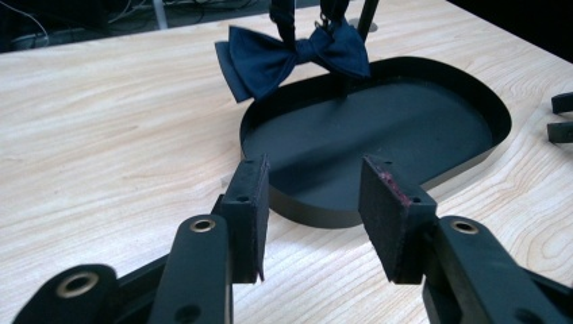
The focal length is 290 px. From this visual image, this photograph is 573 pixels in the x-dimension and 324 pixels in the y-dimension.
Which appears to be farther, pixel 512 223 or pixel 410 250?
pixel 512 223

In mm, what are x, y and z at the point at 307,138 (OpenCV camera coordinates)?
(20, -24, 290)

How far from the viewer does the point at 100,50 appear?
352 mm

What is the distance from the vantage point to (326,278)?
20.8 cm

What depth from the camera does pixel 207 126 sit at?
29.1 centimetres

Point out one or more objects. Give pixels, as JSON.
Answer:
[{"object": "bow tie", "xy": [291, 58]}]

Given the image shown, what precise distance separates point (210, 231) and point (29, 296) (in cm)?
19.3

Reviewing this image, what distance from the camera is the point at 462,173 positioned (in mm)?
287

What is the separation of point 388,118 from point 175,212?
238 millimetres

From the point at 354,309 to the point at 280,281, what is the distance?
0.175ft

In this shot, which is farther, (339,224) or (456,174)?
(456,174)

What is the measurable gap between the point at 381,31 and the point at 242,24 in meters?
0.22

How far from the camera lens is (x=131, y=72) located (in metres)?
0.33

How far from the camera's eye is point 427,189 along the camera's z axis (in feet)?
0.86

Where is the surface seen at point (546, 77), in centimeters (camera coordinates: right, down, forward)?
(38.2, -12.5, 42.8)

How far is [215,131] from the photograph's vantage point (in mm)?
286

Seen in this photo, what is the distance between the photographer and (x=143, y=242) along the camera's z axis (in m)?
0.21

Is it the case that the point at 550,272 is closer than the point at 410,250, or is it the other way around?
the point at 410,250
